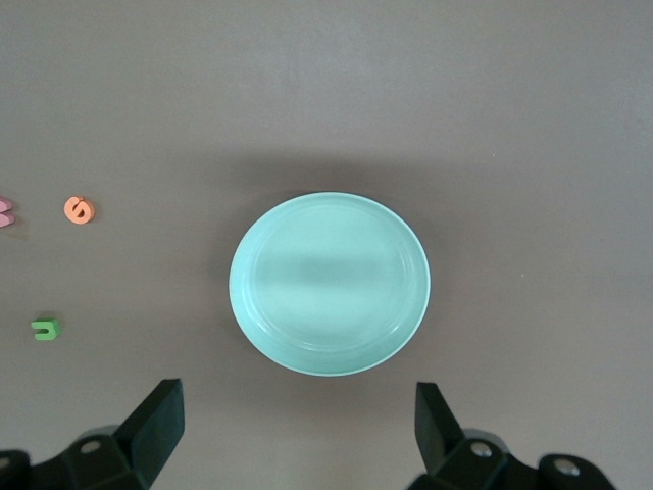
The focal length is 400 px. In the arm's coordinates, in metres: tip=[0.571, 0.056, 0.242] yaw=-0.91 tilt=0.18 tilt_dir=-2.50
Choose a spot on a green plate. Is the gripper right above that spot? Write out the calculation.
Green plate: pixel (330, 282)
Spot straight below the gripper: (316, 235)
Error right in the image ~ 0.013 m
Error up in the image ~ -0.050 m
Image right, in the arm's axes = (cos(yaw), sin(yaw)) = (cos(-0.91), sin(-0.91)) = (0.614, -0.790)
Image up, in the arm's axes = (-sin(yaw), cos(yaw)) = (0.790, 0.614)
Move = error right * image right + error up * image up = 0.013 * (0.614, -0.790) + (-0.050) * (0.790, 0.614) = (-0.032, -0.041) m
New position = tip + move = (0.571, 0.056) + (-0.032, -0.041) = (0.539, 0.015) m
Length of the move = sqrt((-0.032)**2 + (-0.041)**2) = 0.052 m
Lined up (within 0.02 m)? 0.052 >= 0.02, so no
